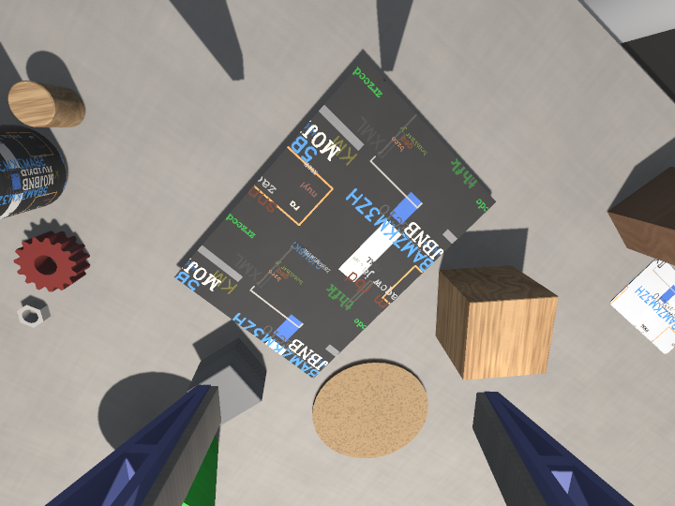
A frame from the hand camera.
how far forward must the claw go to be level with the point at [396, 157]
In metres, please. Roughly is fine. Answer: 0.17
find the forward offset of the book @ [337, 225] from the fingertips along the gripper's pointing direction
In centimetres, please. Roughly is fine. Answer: 17
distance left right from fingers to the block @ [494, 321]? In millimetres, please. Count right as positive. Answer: 96
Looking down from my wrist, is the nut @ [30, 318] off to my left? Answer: yep
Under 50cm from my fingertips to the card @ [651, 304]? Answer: yep
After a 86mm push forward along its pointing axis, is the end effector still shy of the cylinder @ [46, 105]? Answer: yep
